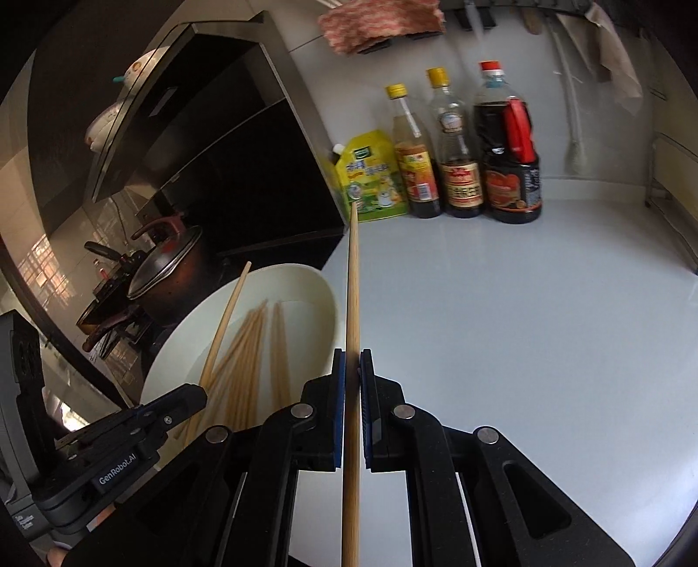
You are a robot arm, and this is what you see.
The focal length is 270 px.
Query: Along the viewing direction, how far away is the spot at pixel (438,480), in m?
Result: Looks like 0.050 m.
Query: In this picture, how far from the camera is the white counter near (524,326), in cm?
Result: About 24.0 cm from the camera.
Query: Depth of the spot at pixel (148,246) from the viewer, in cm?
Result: Somewhere near 90.6 cm.
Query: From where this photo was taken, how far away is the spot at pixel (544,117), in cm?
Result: Depth: 29.2 cm.
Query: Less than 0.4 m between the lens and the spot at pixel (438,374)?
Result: Yes.
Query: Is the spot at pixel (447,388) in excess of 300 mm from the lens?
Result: No.
